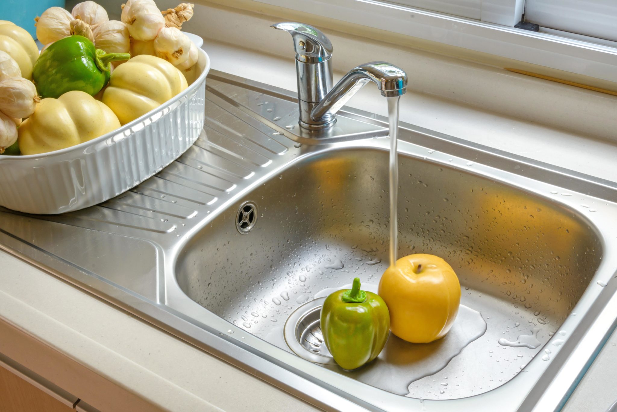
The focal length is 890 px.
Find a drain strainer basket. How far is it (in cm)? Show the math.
Location: (308, 333)
Endpoints: (301, 306), (314, 362)
Span in the image = √((314 − 301)² + (362 − 306)²) = 57 px
True span ≈ 5.9 cm
Distance = focal length × true span / span in the image = 890 × 5.9 / 57 = 92.1 cm
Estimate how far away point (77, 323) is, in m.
0.749
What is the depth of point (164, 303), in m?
0.772
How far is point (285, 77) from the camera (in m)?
1.145
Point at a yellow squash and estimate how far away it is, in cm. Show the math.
Location: (65, 123)
Endpoints: (18, 138), (110, 110)
Span in the image = √((110 − 18)² + (138 − 110)²) = 96 px
True span ≈ 8.9 cm
Distance = focal length × true span / span in the image = 890 × 8.9 / 96 = 82.5 cm
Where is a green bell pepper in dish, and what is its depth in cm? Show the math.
Location: (73, 67)
Endpoints: (32, 75), (129, 55)
Span in the image = √((129 − 32)² + (75 − 55)²) = 99 px
True span ≈ 9.5 cm
Distance = focal length × true span / span in the image = 890 × 9.5 / 99 = 85.4 cm
